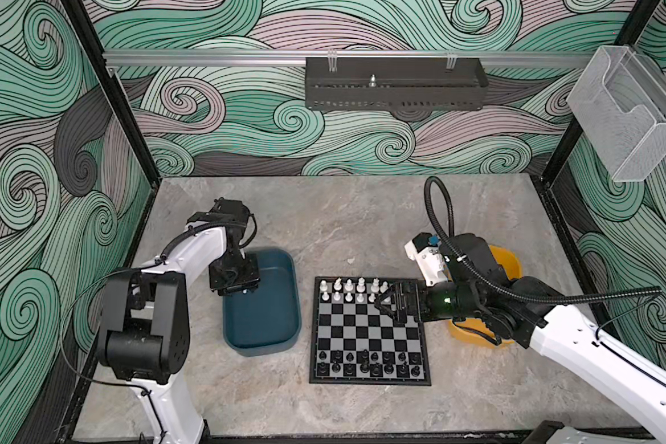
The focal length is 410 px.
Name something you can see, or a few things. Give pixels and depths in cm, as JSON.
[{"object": "black chess pieces group", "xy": [362, 362], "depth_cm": 85.0}]
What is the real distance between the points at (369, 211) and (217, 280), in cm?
49.0
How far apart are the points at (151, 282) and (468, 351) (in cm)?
68.1
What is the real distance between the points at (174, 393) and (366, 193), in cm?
78.4
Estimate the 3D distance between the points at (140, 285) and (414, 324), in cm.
60.1
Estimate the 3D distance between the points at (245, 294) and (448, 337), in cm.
47.7
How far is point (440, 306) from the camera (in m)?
0.65
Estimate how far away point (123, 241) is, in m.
1.11
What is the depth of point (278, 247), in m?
1.09
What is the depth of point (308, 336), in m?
0.92
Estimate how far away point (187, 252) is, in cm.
59.3
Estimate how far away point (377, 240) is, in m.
1.11
